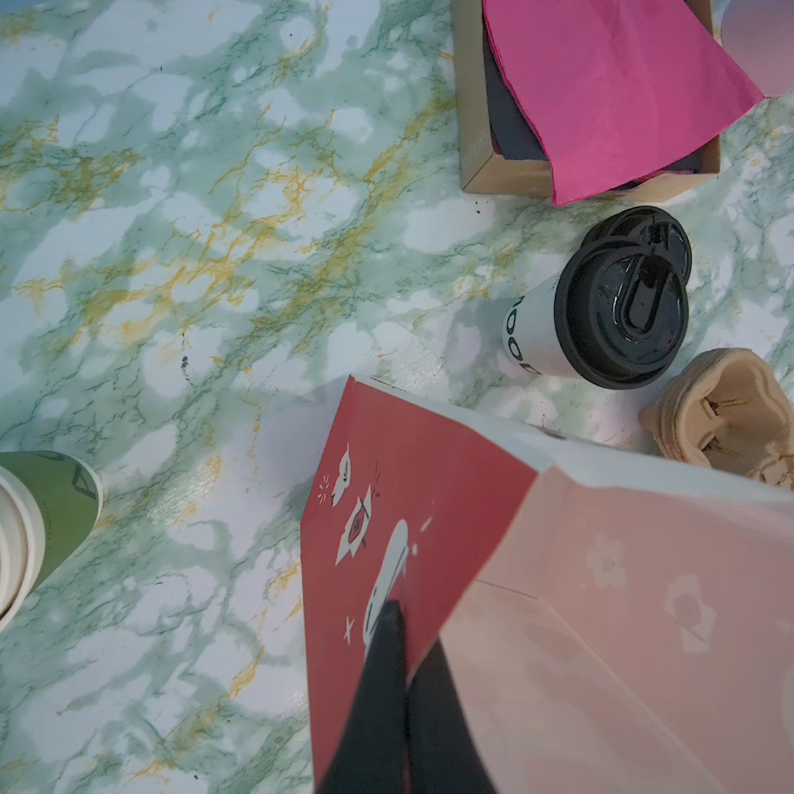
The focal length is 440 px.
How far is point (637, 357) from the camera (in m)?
0.263
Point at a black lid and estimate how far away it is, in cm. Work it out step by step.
Pixel: (619, 296)
Endpoints: (556, 306), (686, 324)
Size in pixels = sqrt((686 - 556)^2 + (324 - 306)^2) = 131 px
True size ≈ 8.2 cm
Depth = focal length * true size / size in pixels = 440 * 8.2 / 131 = 27.5 cm
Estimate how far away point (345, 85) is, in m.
0.353
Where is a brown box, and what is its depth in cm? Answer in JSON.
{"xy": [491, 175], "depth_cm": 34.2}
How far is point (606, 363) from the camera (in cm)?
26.2
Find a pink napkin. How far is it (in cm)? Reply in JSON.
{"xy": [623, 81], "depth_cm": 35.0}
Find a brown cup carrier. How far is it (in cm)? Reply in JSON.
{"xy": [720, 423], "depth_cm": 39.0}
